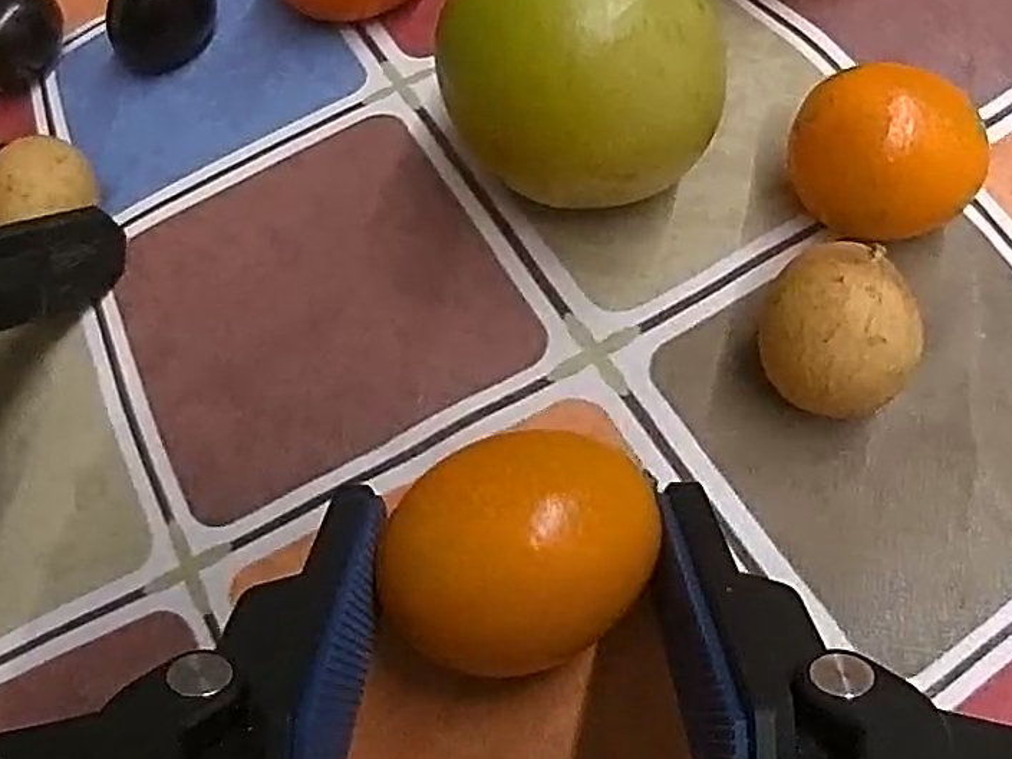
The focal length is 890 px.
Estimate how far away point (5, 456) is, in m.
0.145
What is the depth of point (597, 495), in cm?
10.3
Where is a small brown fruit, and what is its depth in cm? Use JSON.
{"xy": [843, 335], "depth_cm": 11.7}
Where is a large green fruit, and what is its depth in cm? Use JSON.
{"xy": [579, 43], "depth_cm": 12.6}
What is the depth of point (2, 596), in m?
0.131
